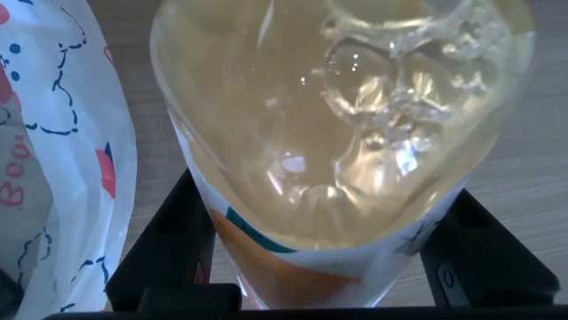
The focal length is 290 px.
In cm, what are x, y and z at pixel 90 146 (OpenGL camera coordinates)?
(-10.3, 0.7, -15.3)

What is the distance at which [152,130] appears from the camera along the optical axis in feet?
0.74

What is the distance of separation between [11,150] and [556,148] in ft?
1.61

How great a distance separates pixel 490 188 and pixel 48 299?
36.9 centimetres

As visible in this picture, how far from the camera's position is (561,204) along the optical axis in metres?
0.29

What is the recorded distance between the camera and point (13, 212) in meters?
0.20

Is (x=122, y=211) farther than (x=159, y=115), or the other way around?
(x=159, y=115)

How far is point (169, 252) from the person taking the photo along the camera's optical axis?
0.253ft

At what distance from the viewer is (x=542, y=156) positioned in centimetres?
29.8

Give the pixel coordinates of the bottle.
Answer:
(346, 133)

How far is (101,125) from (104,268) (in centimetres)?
7.5

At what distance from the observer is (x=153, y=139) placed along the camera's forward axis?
0.23 m

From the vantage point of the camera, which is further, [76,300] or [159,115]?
[159,115]

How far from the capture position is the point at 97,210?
0.505 feet

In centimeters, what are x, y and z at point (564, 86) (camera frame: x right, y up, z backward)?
(30.9, 8.0, -31.5)

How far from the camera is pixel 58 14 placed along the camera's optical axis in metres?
0.14

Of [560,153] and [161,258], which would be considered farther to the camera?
[560,153]

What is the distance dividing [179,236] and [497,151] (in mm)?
320
